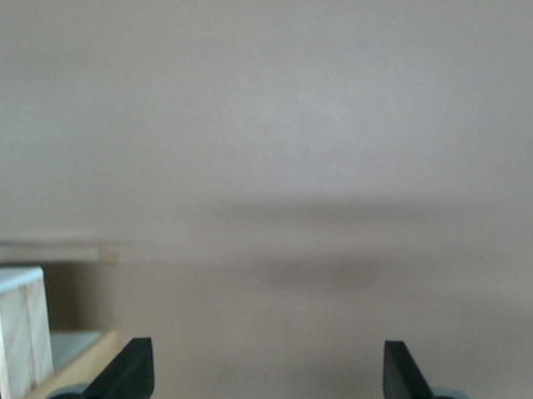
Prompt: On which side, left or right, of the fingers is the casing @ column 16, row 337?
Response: The casing @ column 16, row 337? left.

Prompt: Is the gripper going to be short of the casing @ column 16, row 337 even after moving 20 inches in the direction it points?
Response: no

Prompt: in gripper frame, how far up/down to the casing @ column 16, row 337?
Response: It's 4.2 inches down in the gripper's frame.

